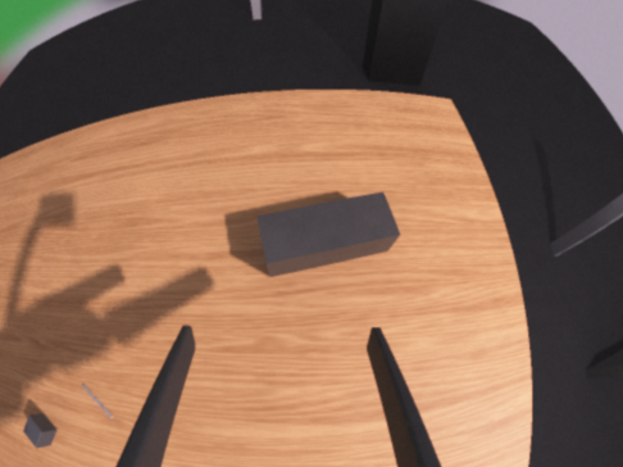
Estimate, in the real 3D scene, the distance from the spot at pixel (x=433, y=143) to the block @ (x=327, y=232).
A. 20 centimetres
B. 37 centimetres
A. 20 centimetres

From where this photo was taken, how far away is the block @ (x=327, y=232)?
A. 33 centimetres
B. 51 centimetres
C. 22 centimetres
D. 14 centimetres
C. 22 centimetres

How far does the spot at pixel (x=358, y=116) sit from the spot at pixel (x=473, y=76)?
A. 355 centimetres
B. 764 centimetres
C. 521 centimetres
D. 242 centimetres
D. 242 centimetres

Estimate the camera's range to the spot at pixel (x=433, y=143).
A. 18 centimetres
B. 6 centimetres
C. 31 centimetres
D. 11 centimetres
C. 31 centimetres

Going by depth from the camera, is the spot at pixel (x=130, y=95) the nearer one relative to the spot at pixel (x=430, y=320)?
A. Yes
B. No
B. No

